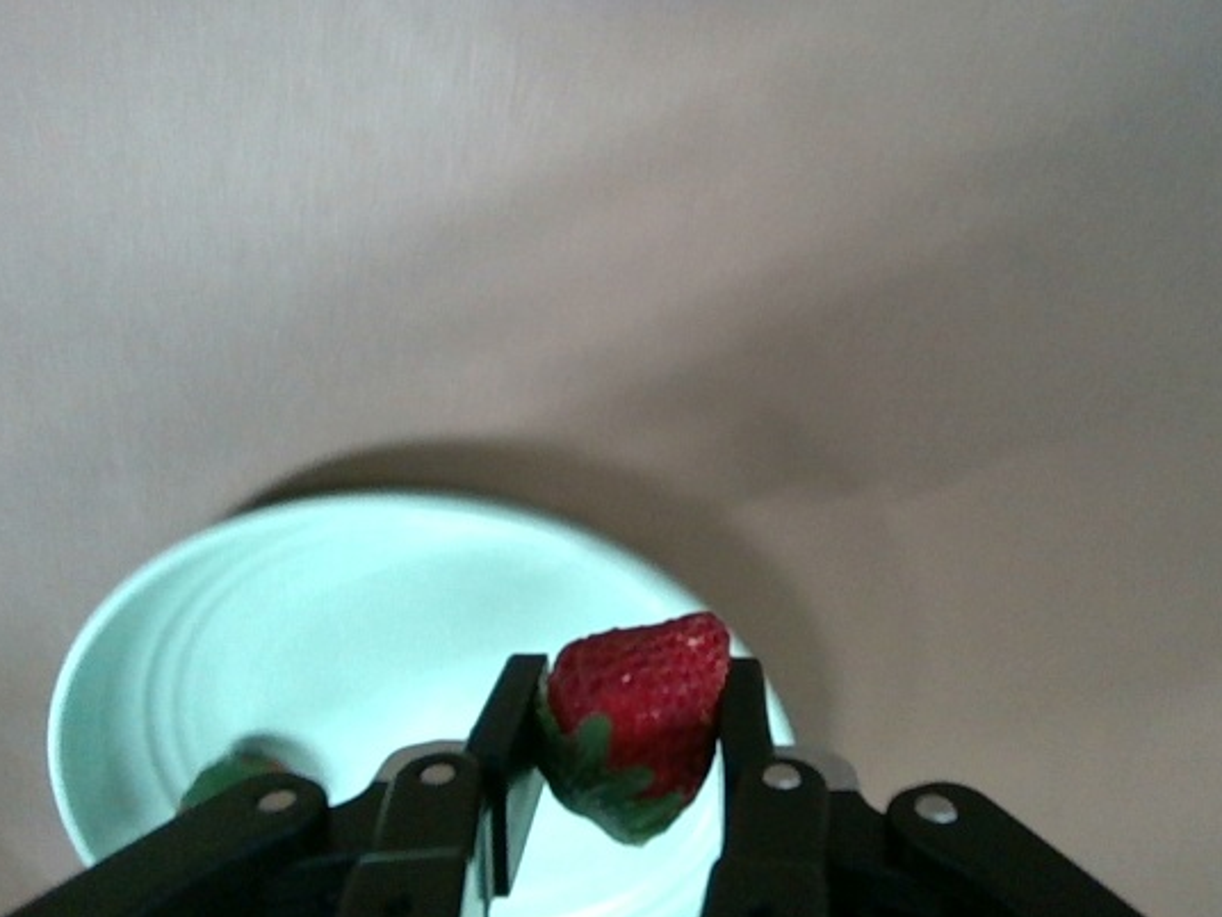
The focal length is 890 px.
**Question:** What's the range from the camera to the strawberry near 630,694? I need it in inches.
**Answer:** Maybe 5.2 inches.

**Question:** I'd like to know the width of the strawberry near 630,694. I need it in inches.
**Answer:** Looks like 1.1 inches.

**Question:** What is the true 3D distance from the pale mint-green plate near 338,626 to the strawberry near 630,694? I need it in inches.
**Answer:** They're about 5.3 inches apart.

